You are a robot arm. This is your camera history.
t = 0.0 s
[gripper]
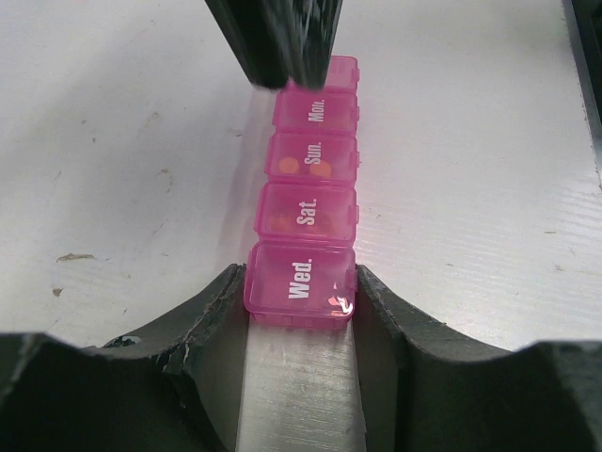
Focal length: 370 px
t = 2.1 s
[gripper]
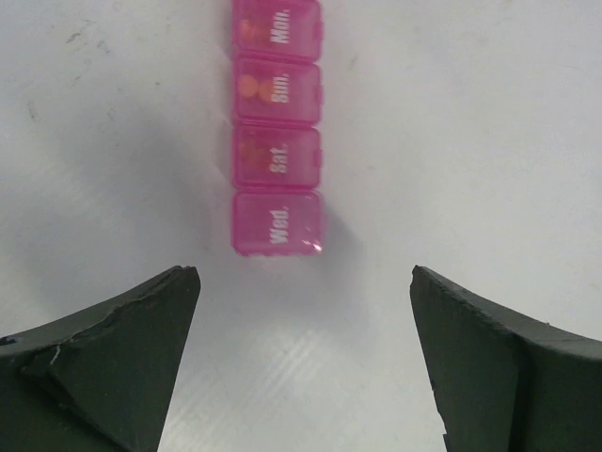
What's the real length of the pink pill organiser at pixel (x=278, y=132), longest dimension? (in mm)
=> Approx. 39 mm.
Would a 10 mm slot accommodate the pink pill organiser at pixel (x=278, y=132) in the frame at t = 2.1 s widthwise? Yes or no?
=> No.
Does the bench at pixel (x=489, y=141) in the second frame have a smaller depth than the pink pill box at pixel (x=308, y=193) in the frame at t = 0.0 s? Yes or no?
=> No.
